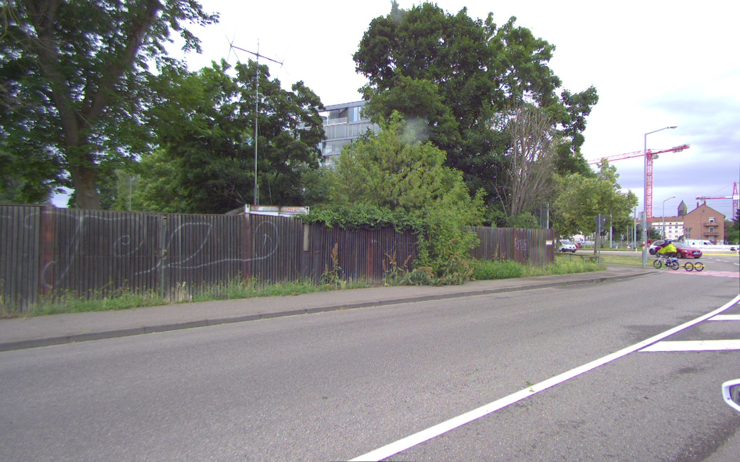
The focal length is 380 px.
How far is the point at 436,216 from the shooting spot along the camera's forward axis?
13897 millimetres

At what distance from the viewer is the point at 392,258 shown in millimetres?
12540

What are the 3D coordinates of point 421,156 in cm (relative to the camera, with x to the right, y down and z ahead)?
(207, -318, 1623)

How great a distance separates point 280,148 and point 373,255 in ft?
54.2

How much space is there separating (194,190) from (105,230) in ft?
64.2

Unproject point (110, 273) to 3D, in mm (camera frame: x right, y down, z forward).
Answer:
(-5647, 830, 8176)

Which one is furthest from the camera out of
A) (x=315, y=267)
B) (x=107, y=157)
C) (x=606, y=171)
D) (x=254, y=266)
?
(x=606, y=171)

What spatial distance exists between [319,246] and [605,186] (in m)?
30.9

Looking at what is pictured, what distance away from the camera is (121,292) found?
8.18 metres

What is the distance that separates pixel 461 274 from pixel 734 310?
24.6ft

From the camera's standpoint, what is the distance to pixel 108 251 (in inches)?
321

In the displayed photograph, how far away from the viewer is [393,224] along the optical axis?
41.2ft

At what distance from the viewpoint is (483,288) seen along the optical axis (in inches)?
459

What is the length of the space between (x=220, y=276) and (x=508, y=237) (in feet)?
40.6

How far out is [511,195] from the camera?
19150 mm

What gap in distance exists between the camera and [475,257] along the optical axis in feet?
50.0

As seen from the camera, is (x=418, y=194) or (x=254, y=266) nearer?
(x=254, y=266)

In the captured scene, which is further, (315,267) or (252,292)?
(315,267)

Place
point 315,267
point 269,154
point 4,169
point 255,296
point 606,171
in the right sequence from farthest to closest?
point 606,171 → point 269,154 → point 4,169 → point 315,267 → point 255,296

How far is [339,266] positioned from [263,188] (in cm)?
1854

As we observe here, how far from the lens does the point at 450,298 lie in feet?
32.5

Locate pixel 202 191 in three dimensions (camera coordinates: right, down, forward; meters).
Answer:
(-11.57, -2.77, 25.82)

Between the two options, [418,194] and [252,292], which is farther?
[418,194]
